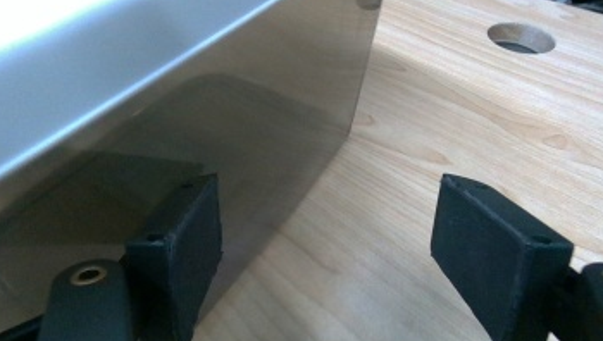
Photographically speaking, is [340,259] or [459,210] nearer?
[459,210]

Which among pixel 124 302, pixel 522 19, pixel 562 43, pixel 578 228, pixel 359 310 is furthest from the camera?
pixel 522 19

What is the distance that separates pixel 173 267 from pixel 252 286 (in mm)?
95

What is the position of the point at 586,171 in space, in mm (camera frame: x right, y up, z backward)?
(154, -1, -205)

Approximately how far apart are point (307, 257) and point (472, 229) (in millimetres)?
92

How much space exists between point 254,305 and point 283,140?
69 mm

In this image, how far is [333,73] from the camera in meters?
0.173

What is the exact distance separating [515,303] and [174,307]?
0.217 feet

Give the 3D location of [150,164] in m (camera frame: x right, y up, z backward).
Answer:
(-0.033, 0.001, -0.080)

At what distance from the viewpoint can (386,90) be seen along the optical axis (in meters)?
0.255

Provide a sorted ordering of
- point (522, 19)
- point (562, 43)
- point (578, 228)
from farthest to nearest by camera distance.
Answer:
1. point (522, 19)
2. point (562, 43)
3. point (578, 228)

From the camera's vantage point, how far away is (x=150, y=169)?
8.1 cm

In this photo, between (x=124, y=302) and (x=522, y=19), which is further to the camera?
(x=522, y=19)

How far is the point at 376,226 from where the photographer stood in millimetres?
180

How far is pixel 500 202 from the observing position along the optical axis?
3.37 inches

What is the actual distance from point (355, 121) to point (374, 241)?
0.087m

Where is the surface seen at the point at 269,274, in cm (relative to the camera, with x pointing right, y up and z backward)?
(-1.4, -4.6, -16.2)

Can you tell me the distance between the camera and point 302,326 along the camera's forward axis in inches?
5.79

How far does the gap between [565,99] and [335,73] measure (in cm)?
17.4

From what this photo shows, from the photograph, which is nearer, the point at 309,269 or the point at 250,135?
the point at 250,135

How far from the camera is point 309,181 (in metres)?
0.198

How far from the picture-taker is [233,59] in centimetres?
8.9

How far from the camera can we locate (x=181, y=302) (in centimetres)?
7.2
